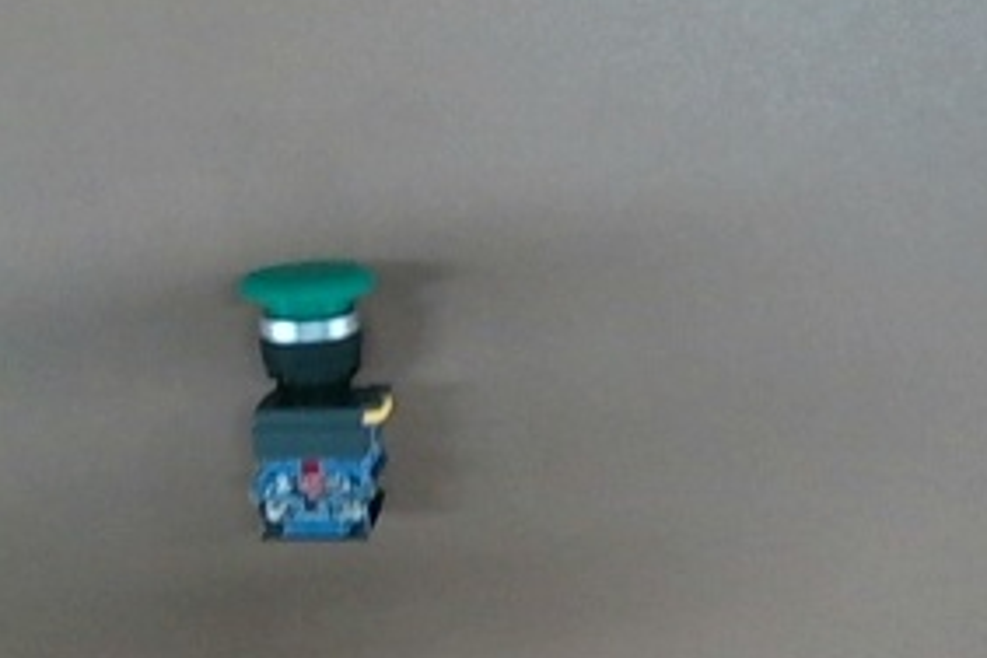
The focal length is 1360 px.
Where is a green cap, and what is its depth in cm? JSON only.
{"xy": [299, 285], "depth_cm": 39.0}
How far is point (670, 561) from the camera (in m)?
0.423
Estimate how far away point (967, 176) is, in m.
0.395
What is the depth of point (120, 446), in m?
0.422
